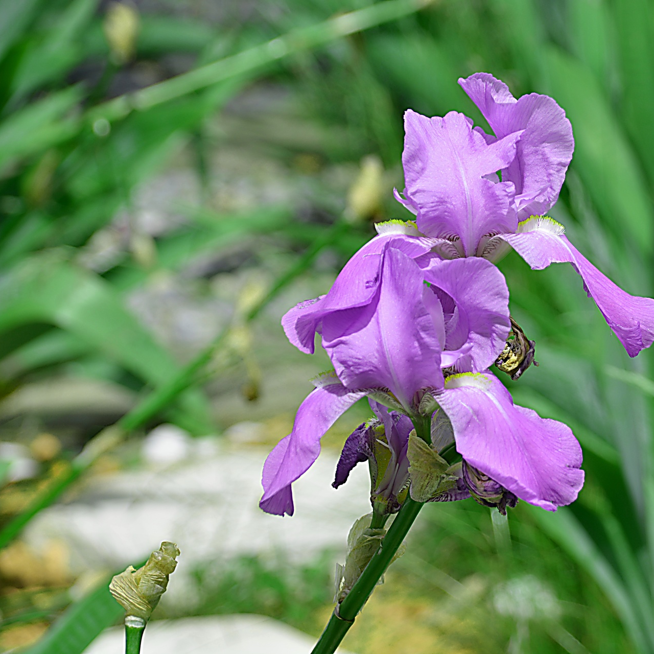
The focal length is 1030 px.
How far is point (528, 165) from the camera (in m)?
0.337
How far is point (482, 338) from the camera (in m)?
0.298
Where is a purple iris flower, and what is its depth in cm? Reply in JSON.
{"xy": [485, 205], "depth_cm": 31.9}
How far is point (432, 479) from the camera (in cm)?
28.7
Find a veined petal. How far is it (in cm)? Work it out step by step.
Location: (387, 334)
Edge pixels: (381, 387), (399, 250)
Span in pixels = sqrt((399 - 381)**2 + (387 - 250)**2) = 138 px
Actual span ~ 4.0 cm
Depth = focal length * actual span / span in pixels = 1030 * 4.0 / 138 = 29.9 cm
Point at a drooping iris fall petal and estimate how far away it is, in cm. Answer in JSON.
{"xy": [597, 285], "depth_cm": 30.5}
